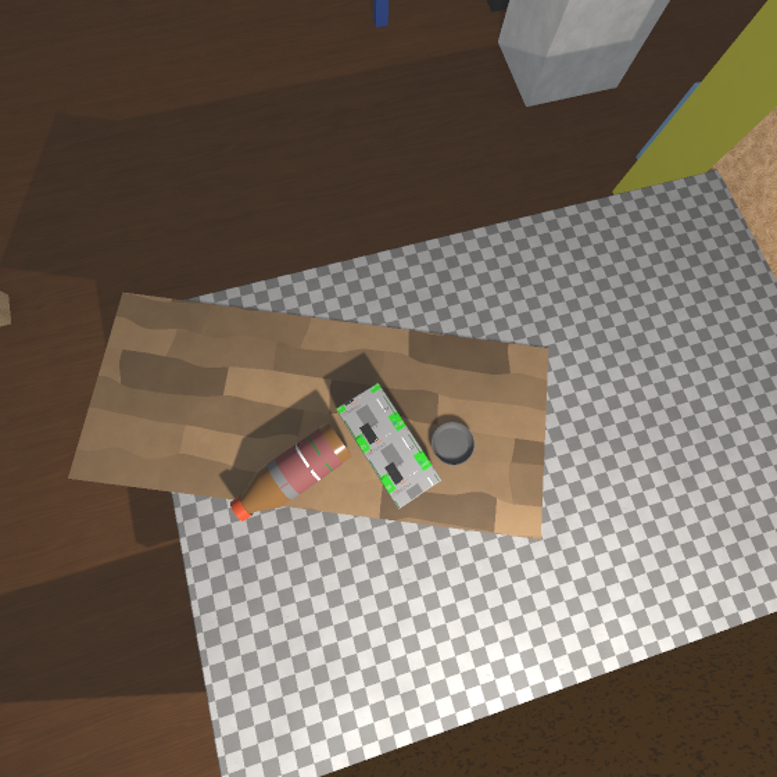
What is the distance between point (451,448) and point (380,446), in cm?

10.8

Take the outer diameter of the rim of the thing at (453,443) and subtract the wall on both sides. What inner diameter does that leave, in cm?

5.8

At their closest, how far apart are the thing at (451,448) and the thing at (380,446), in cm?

1.6

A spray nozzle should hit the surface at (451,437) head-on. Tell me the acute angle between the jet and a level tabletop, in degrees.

90

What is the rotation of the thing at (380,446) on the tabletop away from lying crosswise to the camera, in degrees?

57

